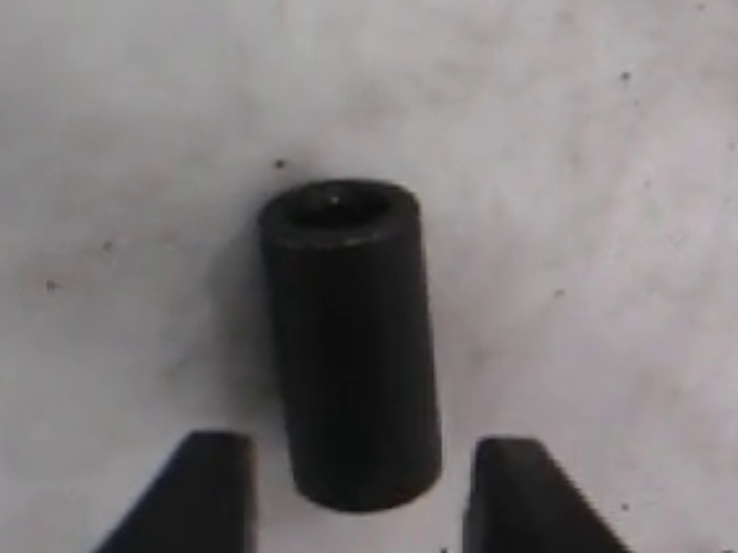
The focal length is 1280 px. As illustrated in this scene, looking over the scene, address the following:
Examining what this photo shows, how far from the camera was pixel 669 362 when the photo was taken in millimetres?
186

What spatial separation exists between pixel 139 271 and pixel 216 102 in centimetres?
2.0

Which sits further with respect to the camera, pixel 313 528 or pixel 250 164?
pixel 313 528

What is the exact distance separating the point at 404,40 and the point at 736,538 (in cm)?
10.7

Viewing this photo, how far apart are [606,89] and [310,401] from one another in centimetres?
5.7

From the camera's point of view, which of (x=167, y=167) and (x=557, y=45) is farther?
(x=557, y=45)

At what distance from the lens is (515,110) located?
157 mm

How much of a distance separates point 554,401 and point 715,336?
3.0 cm

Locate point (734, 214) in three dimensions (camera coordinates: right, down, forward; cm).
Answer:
(5.2, -0.9, 18.4)

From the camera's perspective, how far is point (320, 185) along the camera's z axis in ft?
0.472

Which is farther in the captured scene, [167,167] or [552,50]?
[552,50]

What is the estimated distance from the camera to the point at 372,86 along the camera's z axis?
0.474 feet

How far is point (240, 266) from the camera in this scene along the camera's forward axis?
0.143 metres

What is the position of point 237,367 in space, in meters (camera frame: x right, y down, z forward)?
(-0.015, 0.010, 0.147)

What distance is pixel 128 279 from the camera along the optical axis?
13.6cm

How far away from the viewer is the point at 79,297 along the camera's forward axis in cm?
13.3

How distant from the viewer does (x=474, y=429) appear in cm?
17.0

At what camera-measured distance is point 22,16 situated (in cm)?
12.0

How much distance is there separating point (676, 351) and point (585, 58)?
1.95 inches

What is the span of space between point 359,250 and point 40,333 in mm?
34

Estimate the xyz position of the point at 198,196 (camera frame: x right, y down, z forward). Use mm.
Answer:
(-18, -9, 137)
